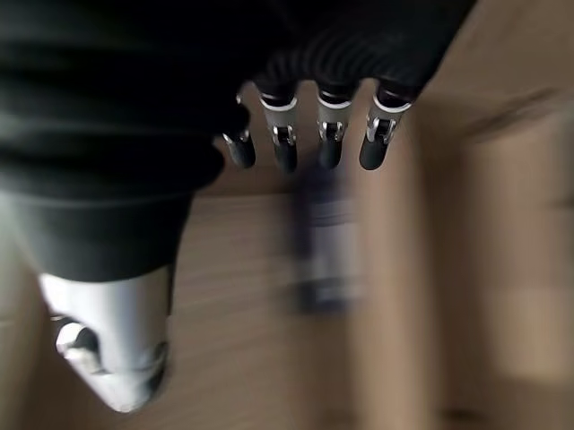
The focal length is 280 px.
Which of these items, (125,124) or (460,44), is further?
(460,44)

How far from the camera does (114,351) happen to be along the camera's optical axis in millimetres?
76

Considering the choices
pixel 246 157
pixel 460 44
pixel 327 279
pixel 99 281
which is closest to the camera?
pixel 99 281

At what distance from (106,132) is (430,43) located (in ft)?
0.238

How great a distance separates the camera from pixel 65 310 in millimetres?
70

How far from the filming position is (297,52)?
65 millimetres

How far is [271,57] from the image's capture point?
63mm

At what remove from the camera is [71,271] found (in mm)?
62

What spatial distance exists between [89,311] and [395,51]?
0.315 ft

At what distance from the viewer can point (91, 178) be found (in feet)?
0.170

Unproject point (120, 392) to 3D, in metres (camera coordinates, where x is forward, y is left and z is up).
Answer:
(0.088, 0.047, -0.052)

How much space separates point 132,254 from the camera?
6.5cm

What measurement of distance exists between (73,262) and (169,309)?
0.034 meters

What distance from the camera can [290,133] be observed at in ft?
0.496

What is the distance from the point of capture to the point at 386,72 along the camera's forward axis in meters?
0.075

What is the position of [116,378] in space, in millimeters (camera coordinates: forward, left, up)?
(83, 46, -45)

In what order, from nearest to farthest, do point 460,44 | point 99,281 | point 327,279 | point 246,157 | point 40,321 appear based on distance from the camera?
point 99,281, point 246,157, point 40,321, point 460,44, point 327,279

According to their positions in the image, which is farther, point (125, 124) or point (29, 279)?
point (29, 279)

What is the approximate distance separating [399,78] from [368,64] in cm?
1.2

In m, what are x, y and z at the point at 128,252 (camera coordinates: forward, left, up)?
(0.064, 0.032, -0.006)

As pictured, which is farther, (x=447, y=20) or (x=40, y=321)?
(x=40, y=321)

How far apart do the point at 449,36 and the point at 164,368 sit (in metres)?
0.124
